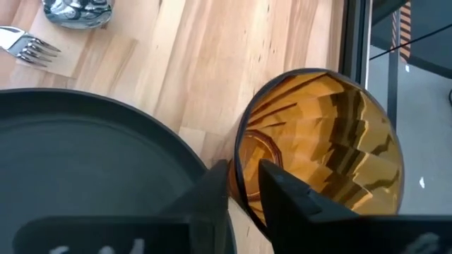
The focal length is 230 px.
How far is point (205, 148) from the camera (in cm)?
20.8
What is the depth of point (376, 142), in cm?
12.1
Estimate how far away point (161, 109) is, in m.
0.20
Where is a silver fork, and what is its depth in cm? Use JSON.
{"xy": [30, 49], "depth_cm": 18.6}
